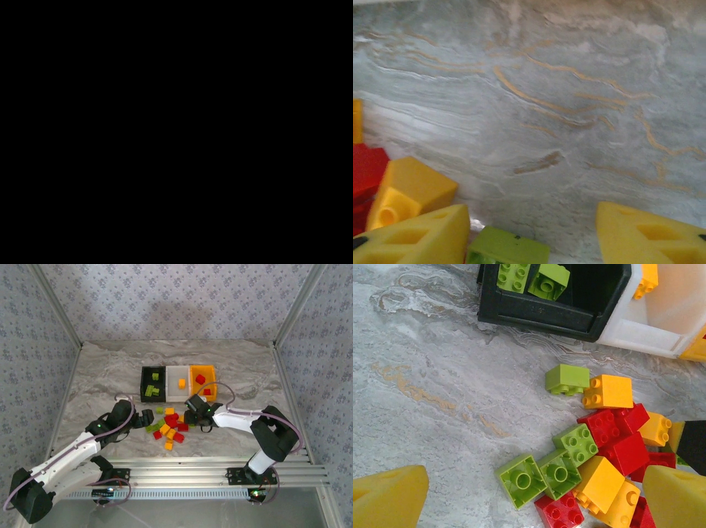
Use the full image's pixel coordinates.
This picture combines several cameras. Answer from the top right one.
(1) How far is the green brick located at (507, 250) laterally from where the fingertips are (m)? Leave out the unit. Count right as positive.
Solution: -0.010
